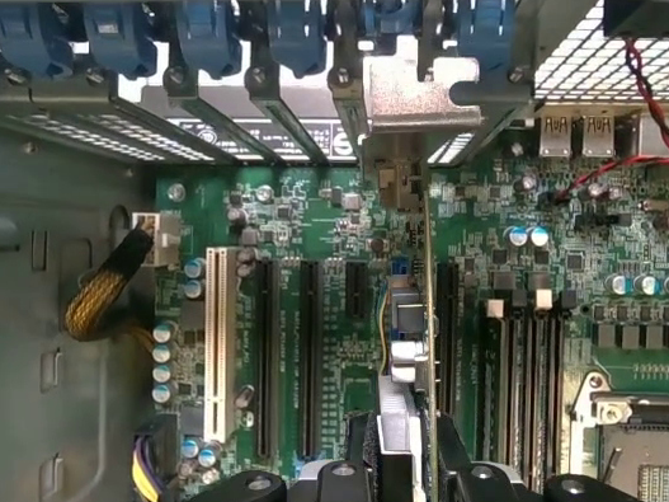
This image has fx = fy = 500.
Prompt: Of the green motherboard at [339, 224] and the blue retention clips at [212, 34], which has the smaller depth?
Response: the blue retention clips

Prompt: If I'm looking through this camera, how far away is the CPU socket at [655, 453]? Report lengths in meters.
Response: approx. 0.21 m

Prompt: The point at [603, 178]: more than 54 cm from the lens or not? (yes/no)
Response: no

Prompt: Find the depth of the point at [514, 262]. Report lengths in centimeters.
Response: approx. 22 cm

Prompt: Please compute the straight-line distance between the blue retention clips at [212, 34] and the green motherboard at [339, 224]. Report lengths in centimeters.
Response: approx. 13 cm

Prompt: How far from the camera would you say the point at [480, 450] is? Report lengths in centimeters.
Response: approx. 22 cm

